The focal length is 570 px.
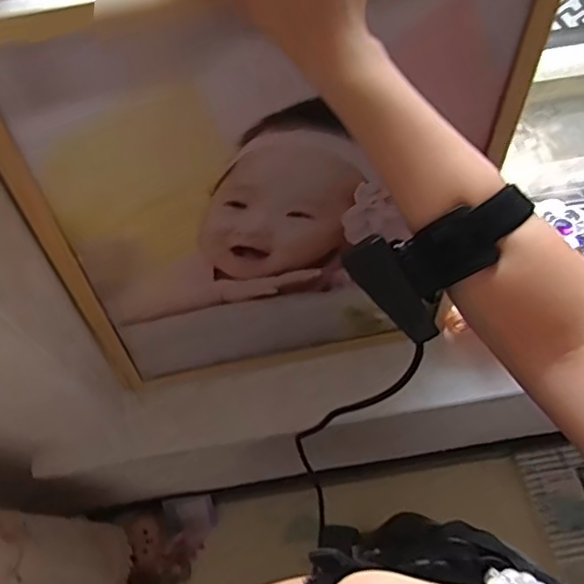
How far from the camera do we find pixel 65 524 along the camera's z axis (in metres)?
0.88

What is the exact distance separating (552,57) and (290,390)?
6.045ft

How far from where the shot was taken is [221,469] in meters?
1.30

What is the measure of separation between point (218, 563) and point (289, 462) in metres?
0.27

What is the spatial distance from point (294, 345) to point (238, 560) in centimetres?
76.0

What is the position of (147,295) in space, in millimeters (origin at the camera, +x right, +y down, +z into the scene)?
(-156, 3, 609)

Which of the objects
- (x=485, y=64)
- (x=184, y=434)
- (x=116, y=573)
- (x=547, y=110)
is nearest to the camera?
(x=485, y=64)

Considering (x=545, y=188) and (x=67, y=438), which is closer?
(x=67, y=438)

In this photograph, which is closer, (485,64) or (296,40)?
(296,40)

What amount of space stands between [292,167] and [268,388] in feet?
1.25

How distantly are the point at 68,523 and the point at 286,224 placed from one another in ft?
2.04

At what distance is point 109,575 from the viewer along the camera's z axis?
0.97 meters

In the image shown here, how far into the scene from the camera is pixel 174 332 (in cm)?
73.4

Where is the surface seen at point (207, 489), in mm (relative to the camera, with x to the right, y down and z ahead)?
(-191, 437, 1303)

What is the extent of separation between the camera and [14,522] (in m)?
0.73

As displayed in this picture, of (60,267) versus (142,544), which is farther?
(142,544)

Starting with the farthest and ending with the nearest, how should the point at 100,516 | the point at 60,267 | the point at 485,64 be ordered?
the point at 100,516, the point at 60,267, the point at 485,64

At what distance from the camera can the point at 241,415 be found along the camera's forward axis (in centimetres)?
80.6

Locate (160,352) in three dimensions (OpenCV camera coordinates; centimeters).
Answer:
(-17.2, 7.8, 74.5)

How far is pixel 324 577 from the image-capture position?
0.26 meters

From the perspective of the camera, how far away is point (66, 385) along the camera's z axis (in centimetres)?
54.2

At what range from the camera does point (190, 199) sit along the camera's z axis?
0.52m

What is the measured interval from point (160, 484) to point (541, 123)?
1.65m
